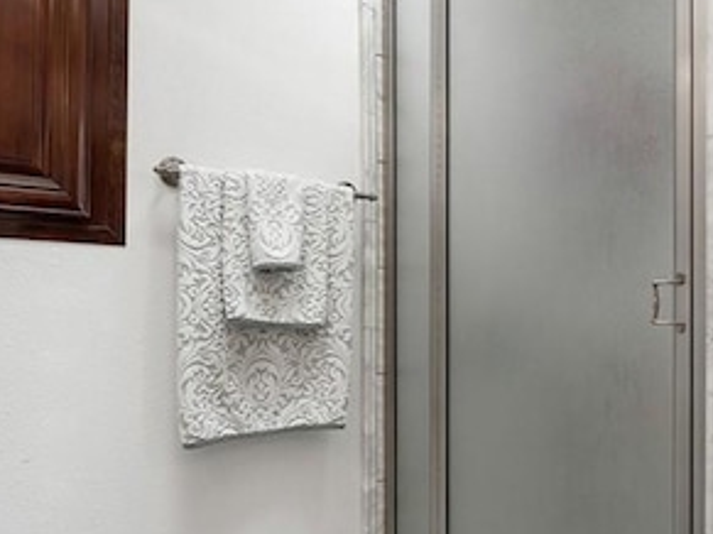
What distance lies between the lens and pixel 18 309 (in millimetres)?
1420

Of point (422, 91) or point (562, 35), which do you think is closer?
point (562, 35)

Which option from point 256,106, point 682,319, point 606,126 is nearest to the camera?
point 682,319

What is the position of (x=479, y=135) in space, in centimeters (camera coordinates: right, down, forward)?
(29, -30, 149)

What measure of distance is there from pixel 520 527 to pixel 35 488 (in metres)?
1.02

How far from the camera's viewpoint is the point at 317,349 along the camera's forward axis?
1658 millimetres

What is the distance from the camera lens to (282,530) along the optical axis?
5.45ft

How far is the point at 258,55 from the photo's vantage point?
170cm

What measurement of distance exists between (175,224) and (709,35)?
118 centimetres

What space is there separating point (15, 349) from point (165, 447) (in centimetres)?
38

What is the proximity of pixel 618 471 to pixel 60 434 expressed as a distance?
1.15 meters

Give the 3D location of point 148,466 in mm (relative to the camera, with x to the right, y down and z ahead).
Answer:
(-469, 465, 1524)

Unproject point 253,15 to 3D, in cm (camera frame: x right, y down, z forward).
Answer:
(-25, -63, 170)

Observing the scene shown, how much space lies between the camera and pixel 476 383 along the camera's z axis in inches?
57.6

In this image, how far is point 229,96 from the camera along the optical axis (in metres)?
1.66

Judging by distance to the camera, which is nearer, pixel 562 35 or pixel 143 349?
pixel 562 35

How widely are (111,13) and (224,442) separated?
102 centimetres

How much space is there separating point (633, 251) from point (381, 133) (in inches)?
36.8

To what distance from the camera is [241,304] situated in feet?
5.00

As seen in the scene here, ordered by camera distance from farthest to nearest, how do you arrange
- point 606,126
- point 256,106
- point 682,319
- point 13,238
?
point 256,106 → point 13,238 → point 606,126 → point 682,319

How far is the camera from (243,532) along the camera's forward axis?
1615 millimetres

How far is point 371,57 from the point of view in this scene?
185 centimetres

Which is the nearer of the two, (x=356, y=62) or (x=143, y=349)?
(x=143, y=349)
